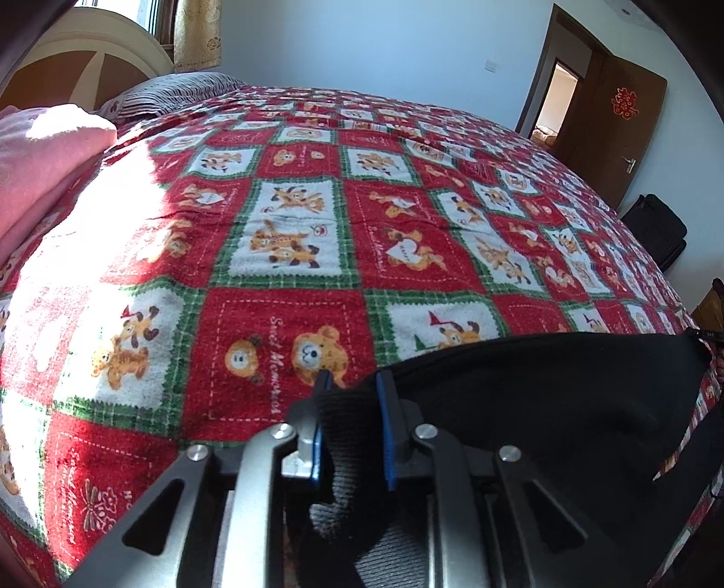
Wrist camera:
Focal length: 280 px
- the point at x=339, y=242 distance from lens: 19.9 cm
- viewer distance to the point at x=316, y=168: 27.8 cm
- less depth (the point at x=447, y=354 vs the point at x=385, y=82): the point at x=447, y=354
